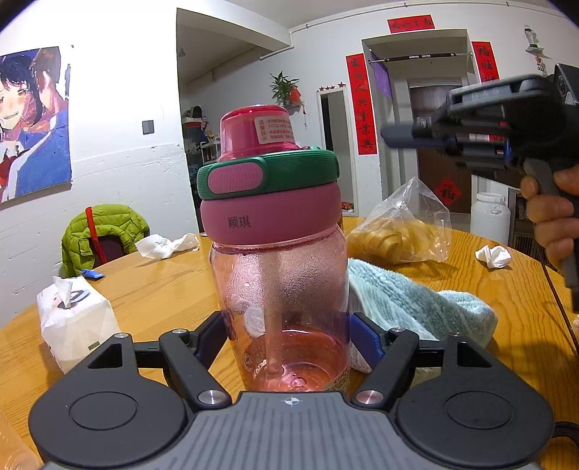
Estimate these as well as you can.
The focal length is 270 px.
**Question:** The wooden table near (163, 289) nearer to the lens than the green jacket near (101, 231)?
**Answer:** Yes.

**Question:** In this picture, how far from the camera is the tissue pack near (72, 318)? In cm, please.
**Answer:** Around 23.2 centimetres.

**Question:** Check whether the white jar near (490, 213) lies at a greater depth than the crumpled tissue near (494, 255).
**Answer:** Yes.

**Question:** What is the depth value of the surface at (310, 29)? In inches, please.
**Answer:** Around 120.7 inches.

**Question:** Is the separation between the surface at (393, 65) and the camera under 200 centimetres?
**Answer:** No.

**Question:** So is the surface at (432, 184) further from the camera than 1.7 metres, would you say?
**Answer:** Yes.

